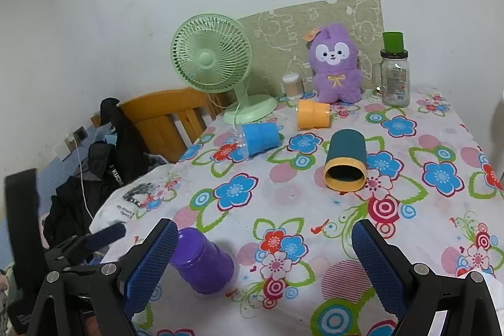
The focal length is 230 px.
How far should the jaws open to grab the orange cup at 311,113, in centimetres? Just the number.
7.5
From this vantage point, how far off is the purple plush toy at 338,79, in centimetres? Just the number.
54.2
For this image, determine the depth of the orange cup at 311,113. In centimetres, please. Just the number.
47.7
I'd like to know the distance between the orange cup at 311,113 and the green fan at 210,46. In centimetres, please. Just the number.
28.9
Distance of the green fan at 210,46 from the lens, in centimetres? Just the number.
48.0
